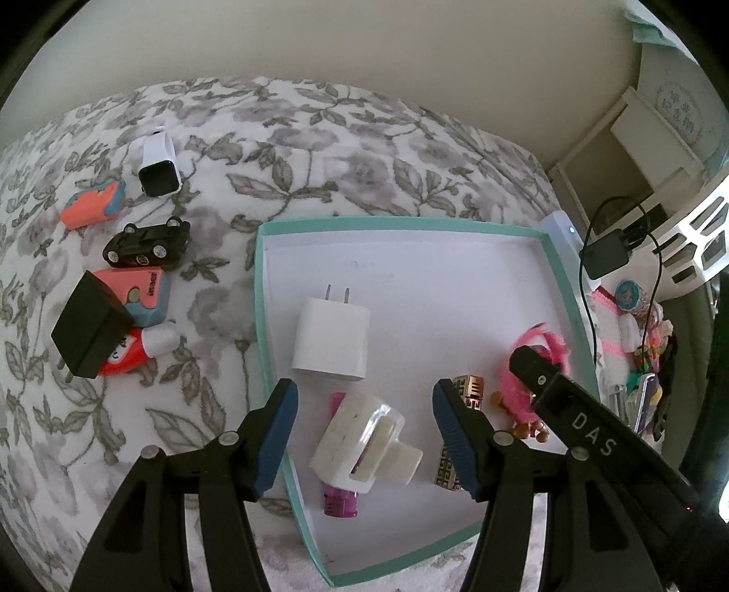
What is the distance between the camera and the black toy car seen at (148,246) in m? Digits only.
0.139
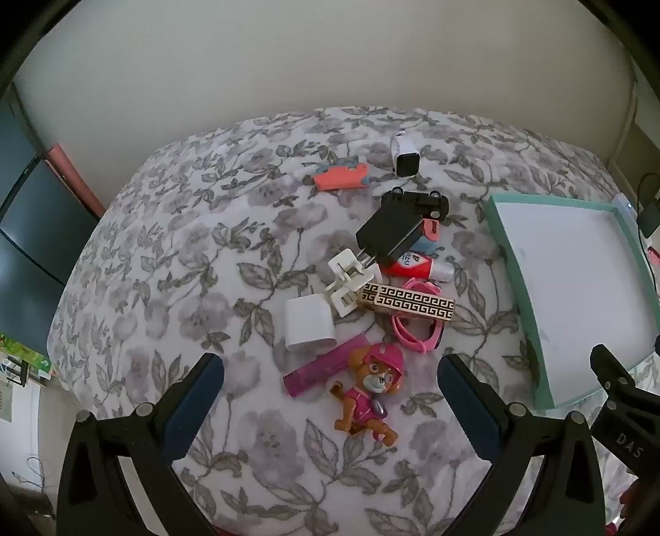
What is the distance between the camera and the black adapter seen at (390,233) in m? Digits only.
0.207
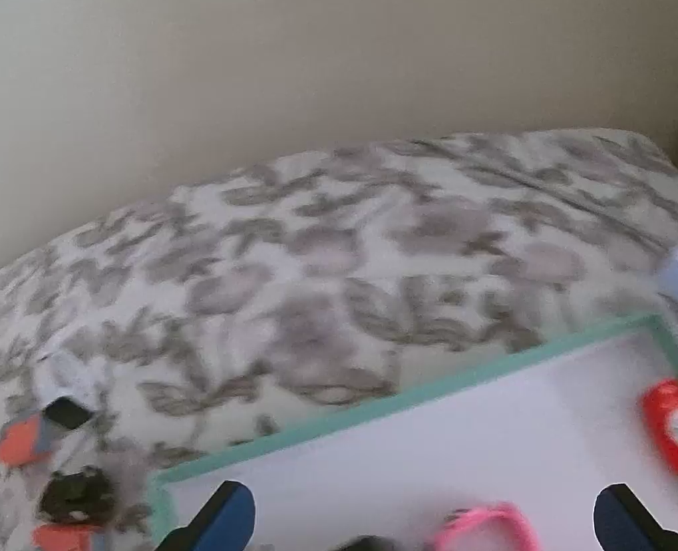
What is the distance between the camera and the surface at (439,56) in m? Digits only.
0.346
